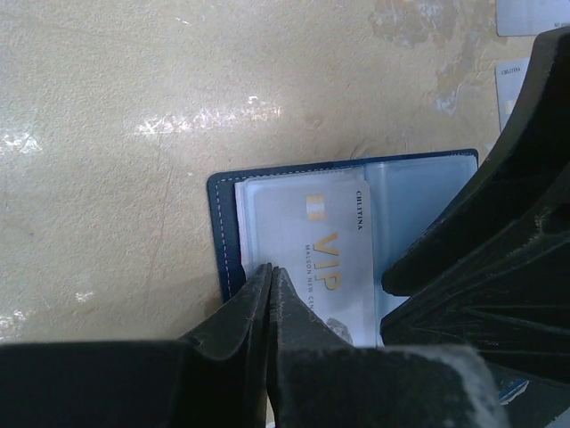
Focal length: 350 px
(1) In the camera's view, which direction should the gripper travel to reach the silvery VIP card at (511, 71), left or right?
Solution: Right
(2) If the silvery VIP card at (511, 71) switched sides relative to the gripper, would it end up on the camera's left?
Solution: Yes
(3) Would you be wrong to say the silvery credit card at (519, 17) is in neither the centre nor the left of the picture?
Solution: No
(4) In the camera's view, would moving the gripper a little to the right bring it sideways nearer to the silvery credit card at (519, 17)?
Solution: Yes
